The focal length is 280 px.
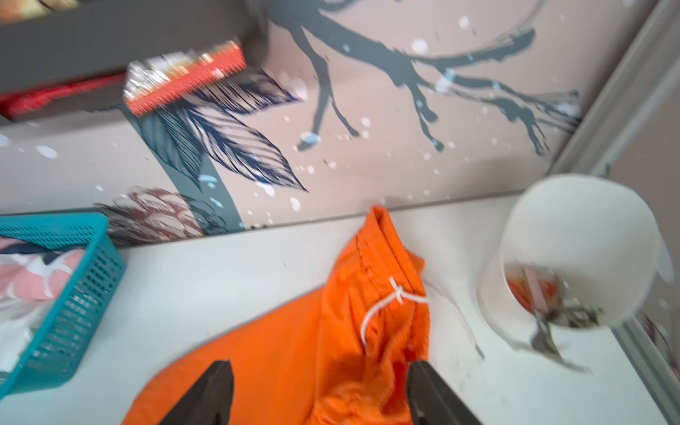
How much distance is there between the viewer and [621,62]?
0.393 metres

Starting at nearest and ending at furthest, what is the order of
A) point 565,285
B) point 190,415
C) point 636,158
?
point 190,415 → point 565,285 → point 636,158

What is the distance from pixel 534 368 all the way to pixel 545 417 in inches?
1.87

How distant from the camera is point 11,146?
0.414 meters

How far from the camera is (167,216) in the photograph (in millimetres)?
543

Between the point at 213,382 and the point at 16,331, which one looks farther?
the point at 16,331

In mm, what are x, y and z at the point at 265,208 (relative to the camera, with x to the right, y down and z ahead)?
(-154, -7, 555)

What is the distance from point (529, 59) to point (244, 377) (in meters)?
0.547

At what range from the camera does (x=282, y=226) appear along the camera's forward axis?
0.535 metres

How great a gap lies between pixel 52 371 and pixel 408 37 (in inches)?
24.87

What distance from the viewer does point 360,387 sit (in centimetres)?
28.8

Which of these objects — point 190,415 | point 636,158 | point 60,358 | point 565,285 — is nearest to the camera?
point 190,415

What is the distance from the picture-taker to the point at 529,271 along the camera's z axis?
0.338m

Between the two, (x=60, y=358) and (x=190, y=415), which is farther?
(x=60, y=358)

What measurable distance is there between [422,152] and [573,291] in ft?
0.878

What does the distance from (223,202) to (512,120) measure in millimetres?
514

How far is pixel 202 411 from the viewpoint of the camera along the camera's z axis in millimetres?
70

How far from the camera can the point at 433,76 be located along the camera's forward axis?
0.399 m

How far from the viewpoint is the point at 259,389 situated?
0.357m

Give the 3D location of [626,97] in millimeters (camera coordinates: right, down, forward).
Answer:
(368, -139, 396)

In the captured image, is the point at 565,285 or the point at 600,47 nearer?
the point at 565,285

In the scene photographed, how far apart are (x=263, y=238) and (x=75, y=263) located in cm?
29.7

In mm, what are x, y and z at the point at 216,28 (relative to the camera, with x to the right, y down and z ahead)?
(-75, -103, 162)
